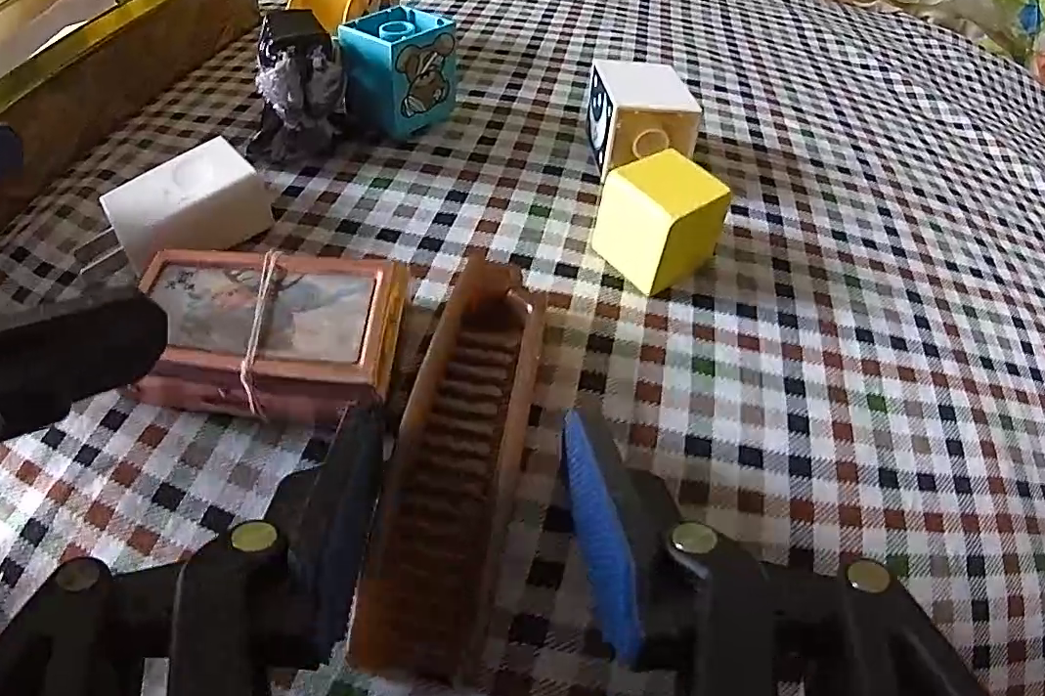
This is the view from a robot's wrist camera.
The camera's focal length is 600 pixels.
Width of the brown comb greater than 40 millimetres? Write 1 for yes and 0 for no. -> 0
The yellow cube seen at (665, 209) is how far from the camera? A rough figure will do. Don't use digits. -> One hundred forty-nine millimetres
